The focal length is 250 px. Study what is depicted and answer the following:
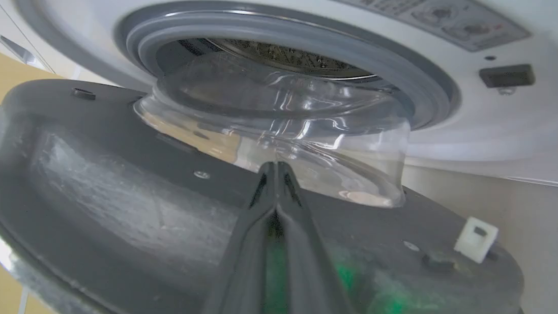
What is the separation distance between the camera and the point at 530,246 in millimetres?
441

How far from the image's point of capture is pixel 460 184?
53.3cm

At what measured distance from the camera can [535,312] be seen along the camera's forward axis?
0.42 meters

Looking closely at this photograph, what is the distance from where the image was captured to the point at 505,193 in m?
0.48

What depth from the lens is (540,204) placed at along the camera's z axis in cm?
44.0

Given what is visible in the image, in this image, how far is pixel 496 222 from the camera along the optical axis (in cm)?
48.1

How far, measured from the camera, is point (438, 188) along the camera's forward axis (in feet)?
1.84

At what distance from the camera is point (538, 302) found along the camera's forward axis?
419 millimetres
